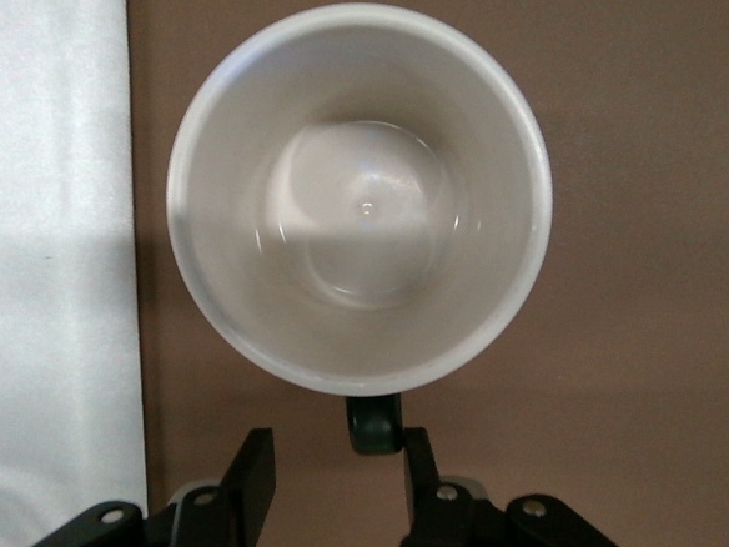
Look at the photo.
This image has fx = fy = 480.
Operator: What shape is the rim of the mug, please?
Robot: The rim of the mug is round.
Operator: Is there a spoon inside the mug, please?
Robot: No, there is no spoon inside the mug.
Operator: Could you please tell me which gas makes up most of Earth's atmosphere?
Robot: Nitrogen makes up most of Earth's atmosphere.
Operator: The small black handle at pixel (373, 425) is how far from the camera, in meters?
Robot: Close to 0.154 meters.
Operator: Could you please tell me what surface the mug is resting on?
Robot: The mug is resting on a plain brown surface.
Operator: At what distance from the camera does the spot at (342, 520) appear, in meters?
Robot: It's about 0.223 meters away.
